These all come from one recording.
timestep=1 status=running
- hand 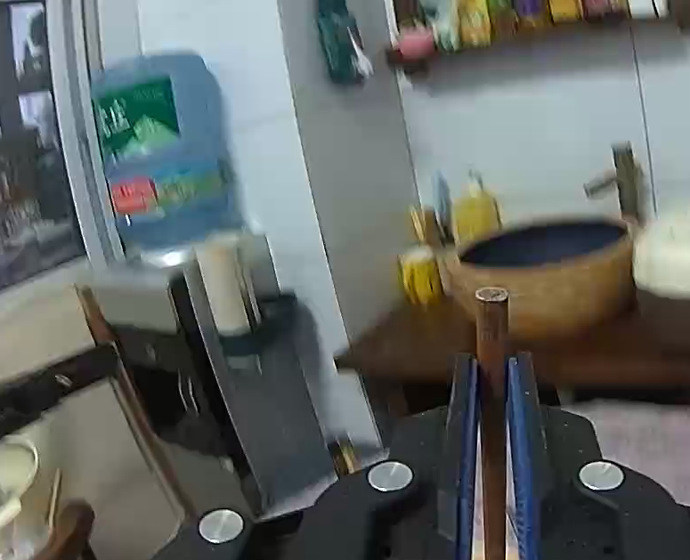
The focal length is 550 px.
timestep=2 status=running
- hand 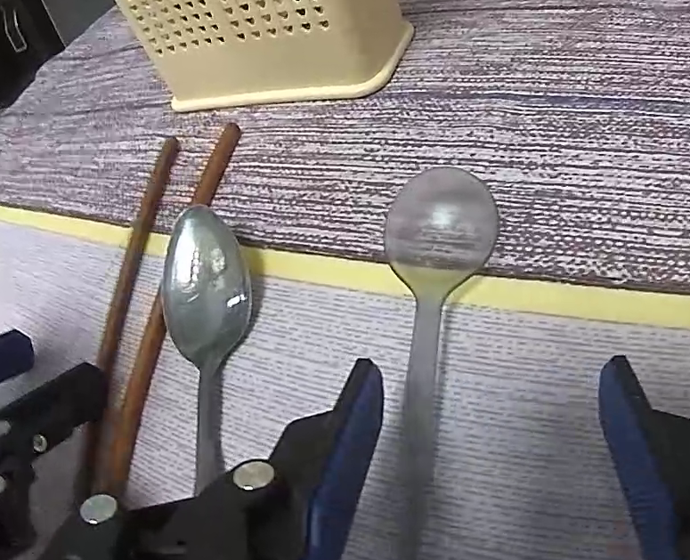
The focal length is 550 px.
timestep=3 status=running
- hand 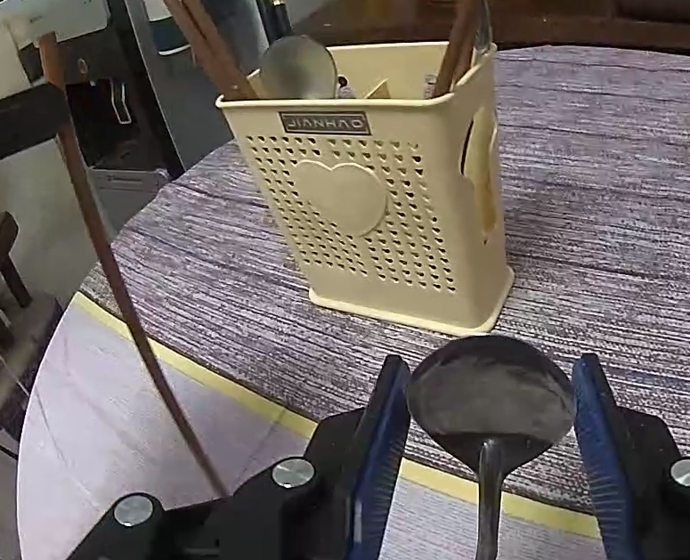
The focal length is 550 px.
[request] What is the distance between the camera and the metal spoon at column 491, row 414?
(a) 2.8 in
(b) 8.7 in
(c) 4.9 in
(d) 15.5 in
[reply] (c)
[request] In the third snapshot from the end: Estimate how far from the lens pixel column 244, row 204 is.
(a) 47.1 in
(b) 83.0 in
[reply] (a)
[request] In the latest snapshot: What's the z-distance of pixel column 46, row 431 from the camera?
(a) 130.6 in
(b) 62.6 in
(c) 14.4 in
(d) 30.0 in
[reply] (c)
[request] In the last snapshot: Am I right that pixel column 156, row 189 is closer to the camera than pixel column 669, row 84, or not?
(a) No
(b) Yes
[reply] (a)
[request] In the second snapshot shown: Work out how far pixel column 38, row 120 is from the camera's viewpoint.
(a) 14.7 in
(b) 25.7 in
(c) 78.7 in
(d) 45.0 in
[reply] (a)
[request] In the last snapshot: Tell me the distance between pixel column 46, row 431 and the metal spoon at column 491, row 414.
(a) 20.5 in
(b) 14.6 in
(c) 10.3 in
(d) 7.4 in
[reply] (b)
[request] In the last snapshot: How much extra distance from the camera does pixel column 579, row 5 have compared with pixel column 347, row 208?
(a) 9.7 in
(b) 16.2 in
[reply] (b)
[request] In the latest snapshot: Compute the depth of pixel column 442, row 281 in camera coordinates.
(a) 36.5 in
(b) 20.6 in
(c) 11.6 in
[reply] (c)
